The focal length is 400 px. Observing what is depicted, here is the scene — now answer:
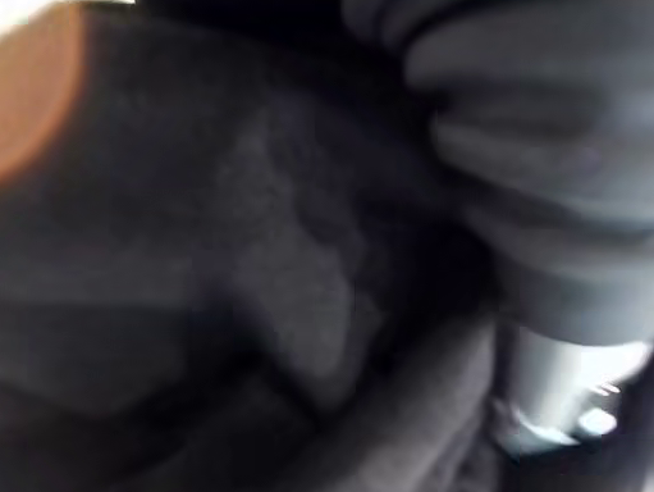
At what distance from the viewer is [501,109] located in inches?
3.04

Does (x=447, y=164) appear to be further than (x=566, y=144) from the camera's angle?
Yes

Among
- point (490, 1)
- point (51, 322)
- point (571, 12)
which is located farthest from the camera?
point (51, 322)

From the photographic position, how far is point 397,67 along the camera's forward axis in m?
0.081

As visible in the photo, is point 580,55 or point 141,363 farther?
point 141,363

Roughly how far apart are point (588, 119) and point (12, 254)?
131 mm

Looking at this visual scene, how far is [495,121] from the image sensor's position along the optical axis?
0.078 metres

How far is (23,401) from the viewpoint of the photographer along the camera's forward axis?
0.082m

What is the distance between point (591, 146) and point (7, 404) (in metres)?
0.136

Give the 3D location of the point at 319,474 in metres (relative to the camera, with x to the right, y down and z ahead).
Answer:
(-0.001, 0.043, 0.074)

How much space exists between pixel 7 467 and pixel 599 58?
112 mm

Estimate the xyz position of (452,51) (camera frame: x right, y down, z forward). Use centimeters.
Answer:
(2.3, -3.5, 7.3)

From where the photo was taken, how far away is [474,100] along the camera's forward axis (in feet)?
0.251

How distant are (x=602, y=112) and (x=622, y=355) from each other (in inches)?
2.28

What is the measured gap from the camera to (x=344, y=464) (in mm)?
74

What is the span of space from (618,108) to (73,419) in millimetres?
120

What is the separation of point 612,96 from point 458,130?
27mm

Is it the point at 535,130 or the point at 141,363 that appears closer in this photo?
the point at 535,130

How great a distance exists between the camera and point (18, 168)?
0.097m

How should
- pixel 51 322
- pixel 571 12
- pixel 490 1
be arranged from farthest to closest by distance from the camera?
pixel 51 322 > pixel 490 1 > pixel 571 12

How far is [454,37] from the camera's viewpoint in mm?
75

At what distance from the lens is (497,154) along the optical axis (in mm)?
76

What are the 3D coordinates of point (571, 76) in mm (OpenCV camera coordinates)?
(41, -28, 65)
